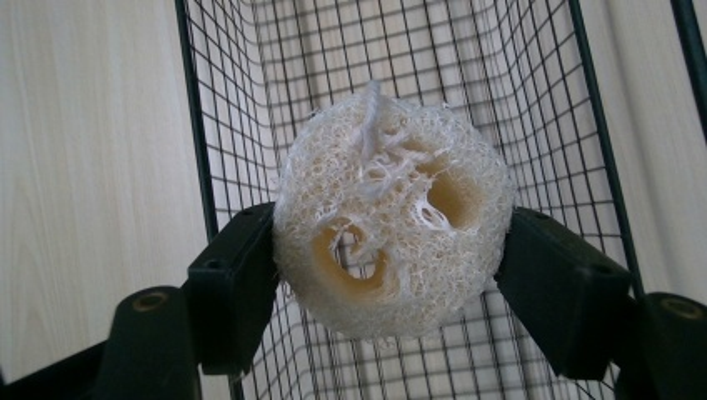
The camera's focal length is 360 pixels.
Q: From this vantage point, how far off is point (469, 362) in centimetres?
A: Point (469, 362) is at a depth of 20.0 cm.
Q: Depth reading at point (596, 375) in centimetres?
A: Measured from the camera, point (596, 375) is 7.0 cm away.
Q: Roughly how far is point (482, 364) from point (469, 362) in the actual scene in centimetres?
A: Point (482, 364) and point (469, 362) are 0.7 cm apart.
